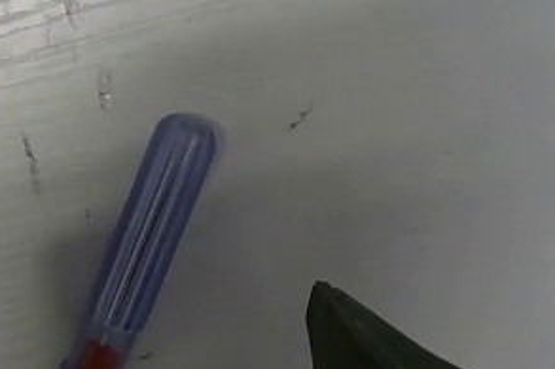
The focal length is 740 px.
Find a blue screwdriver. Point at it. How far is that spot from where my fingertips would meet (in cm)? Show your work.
Where the fingertips would meet: at (145, 305), depth ~ 14.9 cm
Blue screwdriver: at (179, 159), depth ~ 16.8 cm
Ahead = object depth - fingertip depth = 16.8 - 14.9 = 1.9 cm
Right of the fingertips ~ 0.7 cm
Down from the fingertips ~ -3.1 cm
Straight-line distance = sqrt(ahead**2 + right**2 + down**2) = sqrt(1.9**2 + 0.7**2 + (-3.1)**2) = 3.7 cm
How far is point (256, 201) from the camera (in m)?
0.180
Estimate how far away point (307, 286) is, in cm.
18.6
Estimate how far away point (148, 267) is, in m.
0.174
